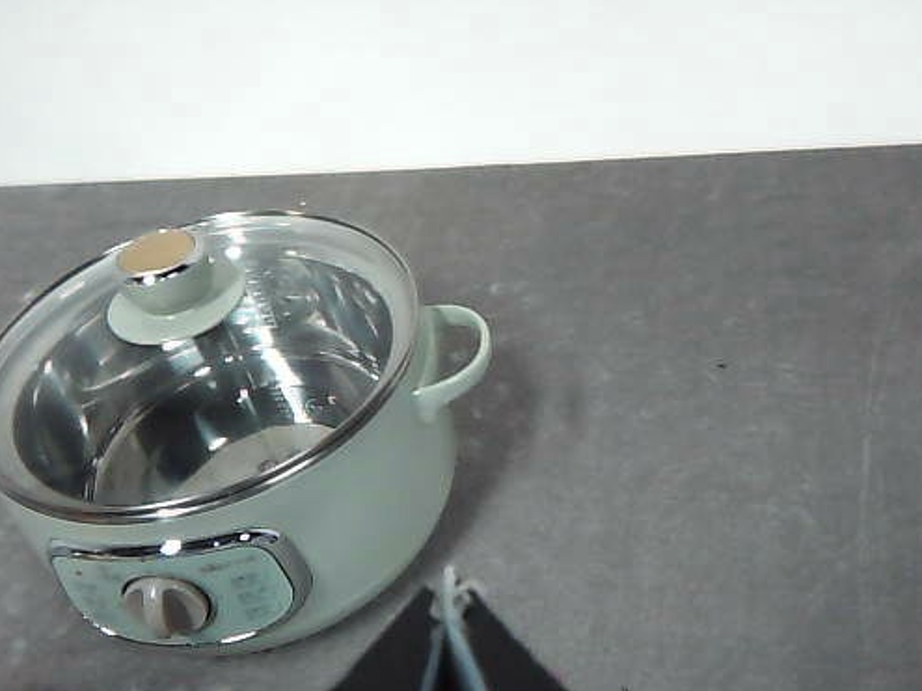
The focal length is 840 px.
Q1. how wide would u say the pot @ [216, 511] is
A) 13.8 inches
B) 8.6 inches
A1. B)

